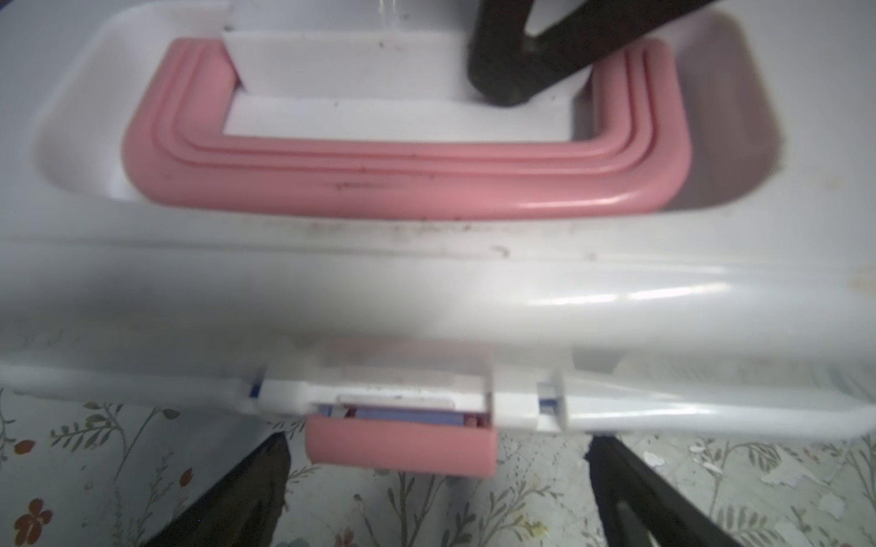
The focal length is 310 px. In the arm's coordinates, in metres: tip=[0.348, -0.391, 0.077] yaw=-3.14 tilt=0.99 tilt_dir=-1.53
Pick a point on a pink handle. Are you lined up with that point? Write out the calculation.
Pink handle: pixel (345, 441)
Where the gripper would land if lowered vertically: (436, 451)
Error right in the picture ≈ -0.022 m
Error up in the picture ≈ 0.002 m
Picture right, in the arm's axes = (cos(yaw), sin(yaw)) = (cos(-3.14), sin(-3.14)) = (-1.000, -0.002)
Picture up, in the arm's axes = (-sin(yaw), cos(yaw)) = (0.002, -1.000)
Move = error right × picture right + error up × picture up = -0.022 × (-1.000, -0.002) + 0.002 × (0.002, -1.000) = (0.022, -0.002) m
Target = tip + move = (0.348, -0.391) + (0.022, -0.002) = (0.370, -0.393) m
Distance to move = √(0.022² + (-0.002)²) = 0.022 m
Lined up (within 0.02 m)? 0.022 ≥ 0.02, so no
